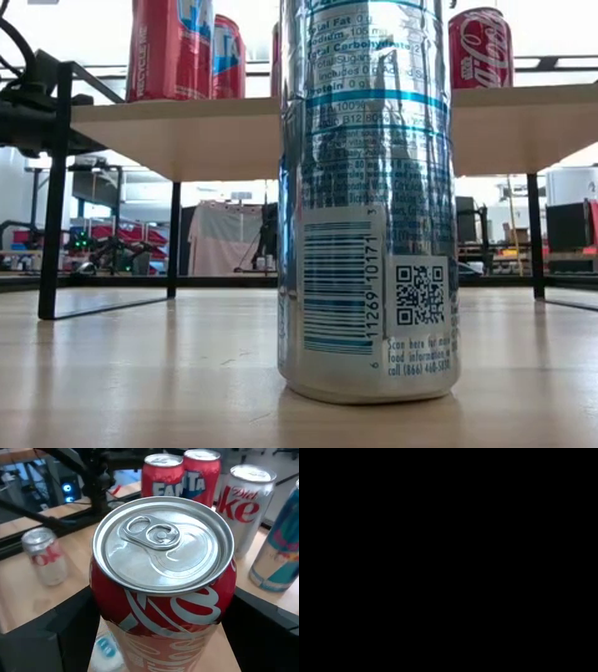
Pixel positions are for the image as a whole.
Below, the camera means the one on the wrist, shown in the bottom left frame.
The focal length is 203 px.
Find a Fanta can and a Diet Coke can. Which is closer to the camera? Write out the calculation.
Fanta can: pixel (161, 476), depth: about 27.8 cm
Diet Coke can: pixel (246, 504), depth: about 25.0 cm
Depths: 25.0 < 27.8
Closer: Diet Coke can
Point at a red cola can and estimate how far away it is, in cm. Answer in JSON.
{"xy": [164, 573], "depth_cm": 7.4}
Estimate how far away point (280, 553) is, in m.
0.229
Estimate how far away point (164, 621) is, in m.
0.075
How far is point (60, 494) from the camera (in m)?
1.994
